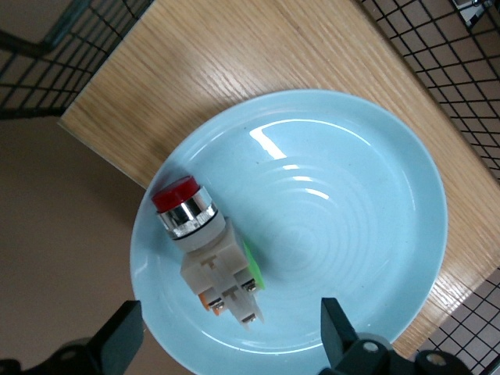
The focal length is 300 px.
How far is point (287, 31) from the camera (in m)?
0.158
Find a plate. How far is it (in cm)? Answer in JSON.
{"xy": [326, 183], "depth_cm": 18.1}
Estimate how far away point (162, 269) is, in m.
0.169
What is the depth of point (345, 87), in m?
0.172
